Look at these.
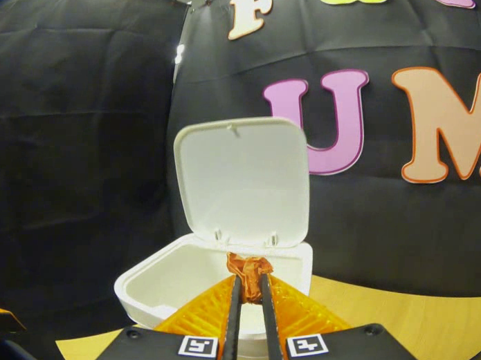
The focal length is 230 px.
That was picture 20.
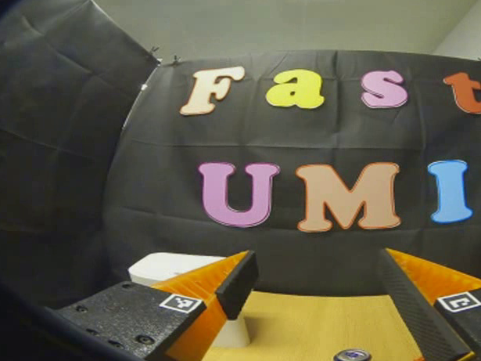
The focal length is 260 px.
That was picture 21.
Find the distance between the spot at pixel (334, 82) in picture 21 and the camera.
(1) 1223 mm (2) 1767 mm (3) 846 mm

3

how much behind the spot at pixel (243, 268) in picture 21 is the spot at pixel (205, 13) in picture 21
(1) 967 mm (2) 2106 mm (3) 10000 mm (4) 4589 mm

2

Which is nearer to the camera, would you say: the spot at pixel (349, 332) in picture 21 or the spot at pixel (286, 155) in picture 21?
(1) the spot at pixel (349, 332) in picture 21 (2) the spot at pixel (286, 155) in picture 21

1

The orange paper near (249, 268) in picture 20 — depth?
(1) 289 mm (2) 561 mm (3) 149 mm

3

